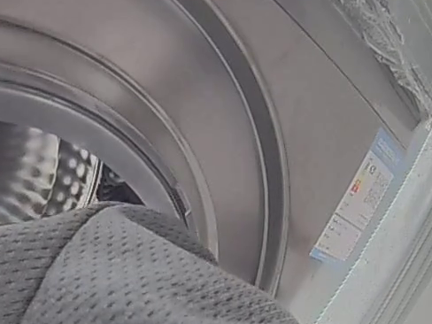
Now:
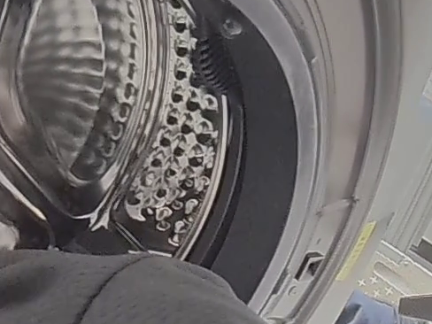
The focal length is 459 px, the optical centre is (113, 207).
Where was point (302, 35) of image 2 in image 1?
[174, 192]
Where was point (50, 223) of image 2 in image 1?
out of view
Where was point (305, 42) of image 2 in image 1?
[178, 198]
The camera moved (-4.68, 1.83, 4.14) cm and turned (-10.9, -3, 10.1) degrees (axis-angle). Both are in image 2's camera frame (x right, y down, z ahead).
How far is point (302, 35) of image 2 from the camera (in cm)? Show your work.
In image 1: (174, 192)
Lens distortion: too large to triangulate
Depth ≈ 19.3 cm
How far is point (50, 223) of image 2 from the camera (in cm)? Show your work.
In image 1: out of view, so can't triangulate
Depth ≈ 55.2 cm
